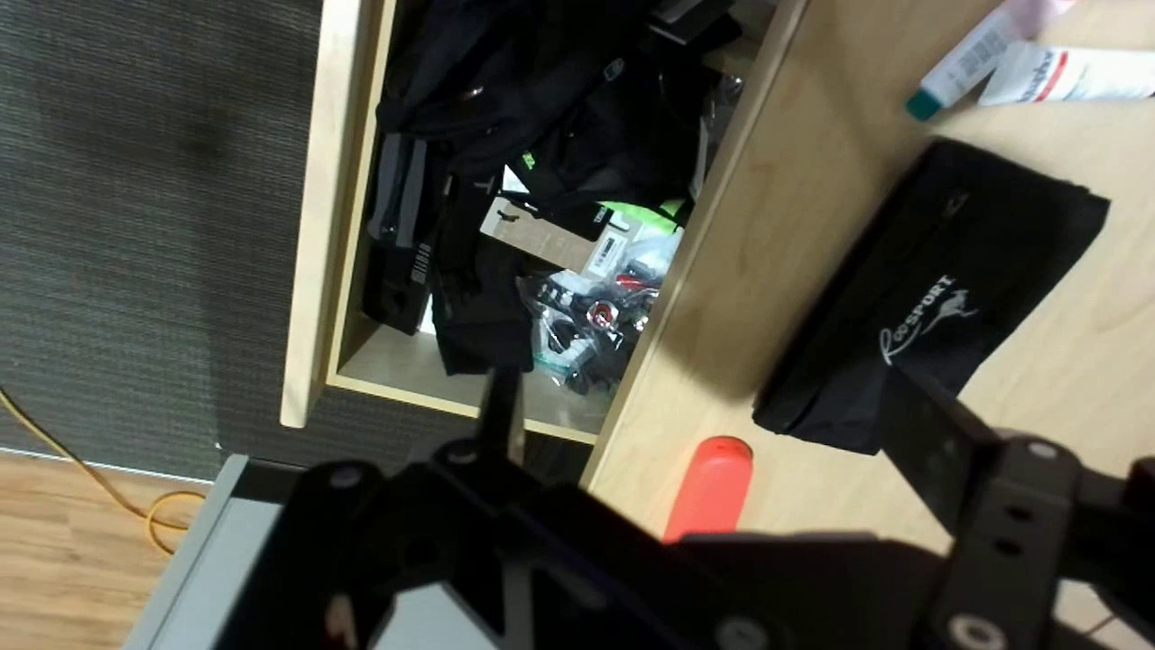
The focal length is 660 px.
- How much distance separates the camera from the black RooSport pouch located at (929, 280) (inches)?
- 12.3 inches.
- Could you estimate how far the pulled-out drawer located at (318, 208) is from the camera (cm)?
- 41.2 centimeters.
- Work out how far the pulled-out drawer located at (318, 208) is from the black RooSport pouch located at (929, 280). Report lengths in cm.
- 34.7 centimeters.
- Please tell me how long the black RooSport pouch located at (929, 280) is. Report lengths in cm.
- 16.4 centimeters.
